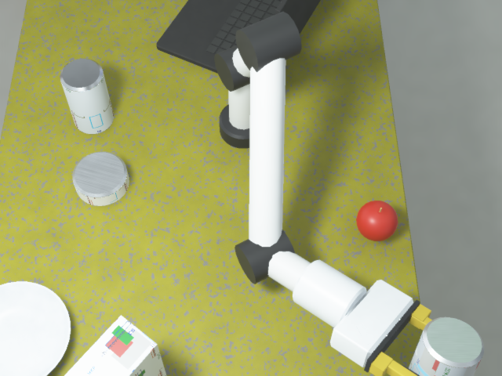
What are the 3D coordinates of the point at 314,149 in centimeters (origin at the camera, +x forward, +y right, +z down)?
(122.7, 10.4, -6.4)

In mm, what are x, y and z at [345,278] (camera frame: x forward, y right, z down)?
(980, 125, 120)

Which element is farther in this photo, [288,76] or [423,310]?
[288,76]

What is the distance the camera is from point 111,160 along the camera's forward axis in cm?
116.9

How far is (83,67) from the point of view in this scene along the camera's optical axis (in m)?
1.154

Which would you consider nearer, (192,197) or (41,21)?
(192,197)

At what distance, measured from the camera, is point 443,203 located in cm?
192.8

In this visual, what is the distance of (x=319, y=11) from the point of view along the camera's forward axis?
1.386m

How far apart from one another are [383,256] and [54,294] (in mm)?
489

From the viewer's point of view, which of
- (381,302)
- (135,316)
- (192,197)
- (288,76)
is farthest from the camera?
(288,76)

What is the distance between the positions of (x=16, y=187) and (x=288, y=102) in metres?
0.471

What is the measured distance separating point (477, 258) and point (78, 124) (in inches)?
42.93

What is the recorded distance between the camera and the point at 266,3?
4.519 feet

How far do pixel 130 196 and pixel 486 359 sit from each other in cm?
98.9

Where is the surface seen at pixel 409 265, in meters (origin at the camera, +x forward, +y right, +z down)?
(1.119, 0.238, 0.118)

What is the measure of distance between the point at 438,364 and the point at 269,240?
27.6 cm

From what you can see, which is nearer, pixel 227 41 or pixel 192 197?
pixel 192 197

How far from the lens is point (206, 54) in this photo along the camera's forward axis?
4.310 ft

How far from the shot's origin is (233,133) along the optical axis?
1198mm

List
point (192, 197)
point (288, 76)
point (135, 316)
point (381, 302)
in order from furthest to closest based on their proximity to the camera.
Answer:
1. point (288, 76)
2. point (192, 197)
3. point (135, 316)
4. point (381, 302)

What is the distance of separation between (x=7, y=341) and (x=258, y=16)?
714mm

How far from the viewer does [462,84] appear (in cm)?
213.0

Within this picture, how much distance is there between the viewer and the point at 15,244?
1.131 meters
